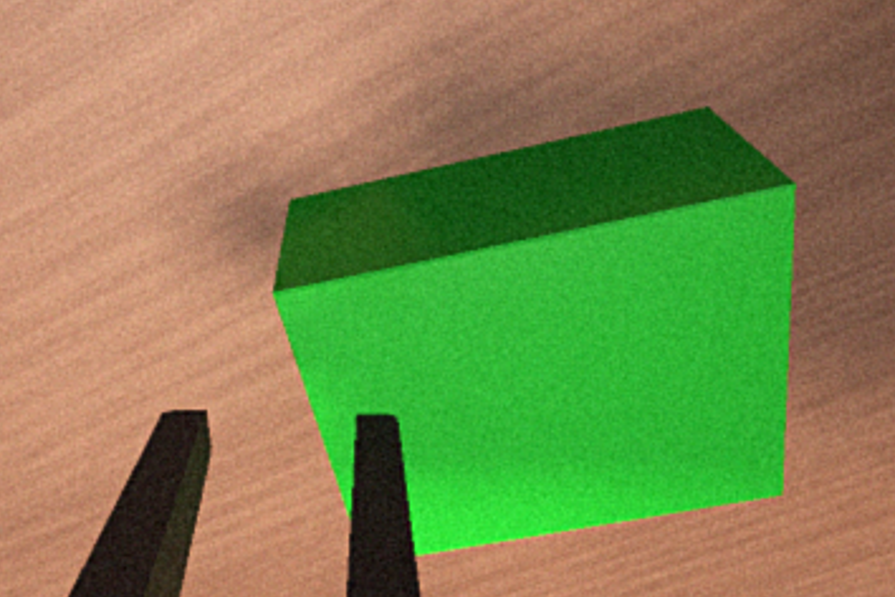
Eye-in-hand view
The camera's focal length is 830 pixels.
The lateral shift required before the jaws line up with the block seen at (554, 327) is 3.6 centimetres right.
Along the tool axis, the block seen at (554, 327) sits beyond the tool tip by 1.9 centimetres.
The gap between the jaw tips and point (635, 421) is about 5.5 centimetres.
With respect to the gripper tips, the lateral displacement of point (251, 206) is 1.0 centimetres left.
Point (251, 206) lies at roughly 13.9 centimetres from the camera.
